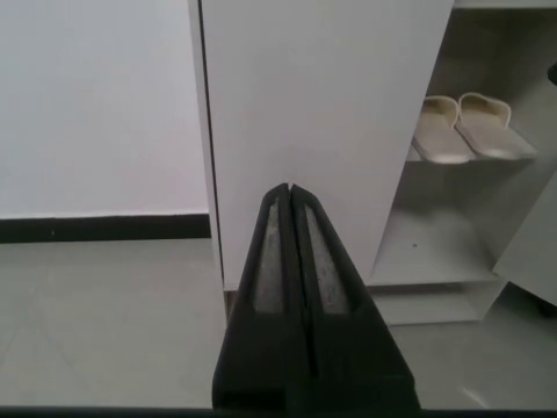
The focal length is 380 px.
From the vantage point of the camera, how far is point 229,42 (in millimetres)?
340

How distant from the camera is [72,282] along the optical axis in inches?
28.82

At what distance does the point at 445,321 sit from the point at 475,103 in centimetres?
38.7

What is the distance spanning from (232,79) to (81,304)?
56.3 cm

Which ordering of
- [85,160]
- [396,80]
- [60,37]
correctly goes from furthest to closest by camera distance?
[85,160] → [60,37] → [396,80]

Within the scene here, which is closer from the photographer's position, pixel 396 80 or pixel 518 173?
pixel 396 80

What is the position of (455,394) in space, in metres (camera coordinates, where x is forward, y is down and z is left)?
(0.635, 0.305, -0.290)

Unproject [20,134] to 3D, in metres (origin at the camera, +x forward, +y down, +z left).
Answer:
(0.648, -0.133, 0.457)

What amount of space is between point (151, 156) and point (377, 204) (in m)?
0.43

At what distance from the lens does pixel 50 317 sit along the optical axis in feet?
2.23

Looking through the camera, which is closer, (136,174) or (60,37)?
(60,37)

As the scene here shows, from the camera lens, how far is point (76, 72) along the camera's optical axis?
0.59m

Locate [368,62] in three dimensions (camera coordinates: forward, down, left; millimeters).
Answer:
(374, -142, -86)

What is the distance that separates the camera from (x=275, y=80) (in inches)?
14.58

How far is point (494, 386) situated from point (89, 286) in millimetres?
751

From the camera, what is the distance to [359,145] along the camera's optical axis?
1.426 feet

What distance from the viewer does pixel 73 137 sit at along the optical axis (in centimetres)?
66.3

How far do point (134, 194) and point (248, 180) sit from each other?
0.40 meters

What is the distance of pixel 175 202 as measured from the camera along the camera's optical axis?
0.77 meters

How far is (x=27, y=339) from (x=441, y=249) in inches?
29.46

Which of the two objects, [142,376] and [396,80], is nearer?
[396,80]

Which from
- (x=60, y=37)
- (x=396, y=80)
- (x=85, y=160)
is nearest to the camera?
(x=396, y=80)

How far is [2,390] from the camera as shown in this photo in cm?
58.6
